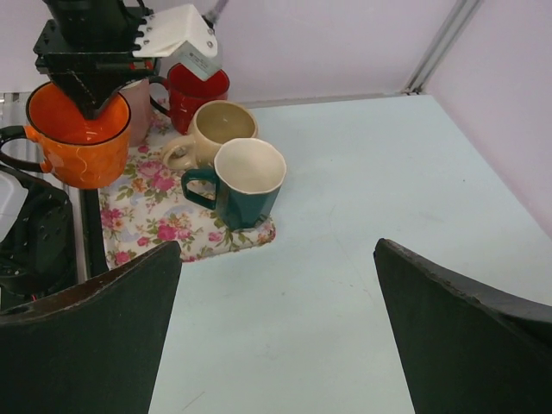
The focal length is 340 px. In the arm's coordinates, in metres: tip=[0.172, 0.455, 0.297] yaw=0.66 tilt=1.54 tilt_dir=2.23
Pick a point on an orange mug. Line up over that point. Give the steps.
Orange mug: at (84, 151)
Where the gripper would land: (227, 375)
Offset right in the picture ~ -0.160 m
Offset up in the picture ~ 0.156 m
Picture right, in the arm's axes = (cos(yaw), sin(yaw)) = (cos(0.66), sin(0.66)) = (0.790, 0.613)
Picture up, in the arm's axes = (-sin(yaw), cos(yaw)) = (-0.613, 0.790)
Move = offset right * picture right + offset up * picture up = -0.160 * (0.790, 0.613) + 0.156 * (-0.613, 0.790) = (-0.222, 0.025) m
Target = tip + move = (0.172, 0.455) + (-0.222, 0.025) = (-0.050, 0.480) m
Length of the move = sqrt((-0.222)**2 + 0.025**2) = 0.223 m
Lined up already (within 0.02 m)? 0.223 >= 0.02, so no
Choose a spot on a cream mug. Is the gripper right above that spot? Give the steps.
Cream mug: at (221, 121)
Where the gripper would land: (227, 375)
Offset right in the picture ~ -0.045 m
Offset up in the picture ~ 0.315 m
Picture right, in the arm's axes = (cos(yaw), sin(yaw)) = (cos(0.66), sin(0.66)) = (0.790, 0.613)
Picture up, in the arm's axes = (-sin(yaw), cos(yaw)) = (-0.613, 0.790)
Move = offset right * picture right + offset up * picture up = -0.045 * (0.790, 0.613) + 0.315 * (-0.613, 0.790) = (-0.229, 0.221) m
Target = tip + move = (0.172, 0.455) + (-0.229, 0.221) = (-0.057, 0.676) m
Length of the move = sqrt((-0.229)**2 + 0.221**2) = 0.318 m
Lined up (within 0.02 m)? 0.318 >= 0.02, so no
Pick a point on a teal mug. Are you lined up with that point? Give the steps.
Teal mug: at (247, 176)
Where the gripper would land: (227, 375)
Offset right in the picture ~ -0.003 m
Offset up in the picture ~ 0.200 m
Picture right, in the arm's axes = (cos(yaw), sin(yaw)) = (cos(0.66), sin(0.66)) = (0.790, 0.613)
Picture up, in the arm's axes = (-sin(yaw), cos(yaw)) = (-0.613, 0.790)
Move = offset right * picture right + offset up * picture up = -0.003 * (0.790, 0.613) + 0.200 * (-0.613, 0.790) = (-0.125, 0.156) m
Target = tip + move = (0.172, 0.455) + (-0.125, 0.156) = (0.047, 0.611) m
Length of the move = sqrt((-0.125)**2 + 0.156**2) = 0.200 m
Lined up (within 0.02 m)? 0.200 >= 0.02, so no
